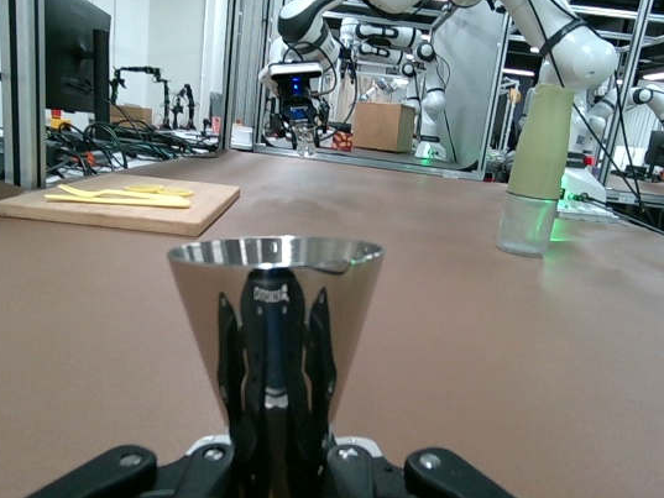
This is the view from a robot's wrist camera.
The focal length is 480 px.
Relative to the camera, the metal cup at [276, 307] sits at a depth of 9.8 cm.
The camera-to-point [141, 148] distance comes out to 135.0 cm.
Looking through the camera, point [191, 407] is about 24.4 cm away.
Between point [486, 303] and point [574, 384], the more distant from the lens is point [486, 303].
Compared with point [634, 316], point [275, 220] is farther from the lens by 23.3 cm.
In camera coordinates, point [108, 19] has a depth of 148.2 cm.
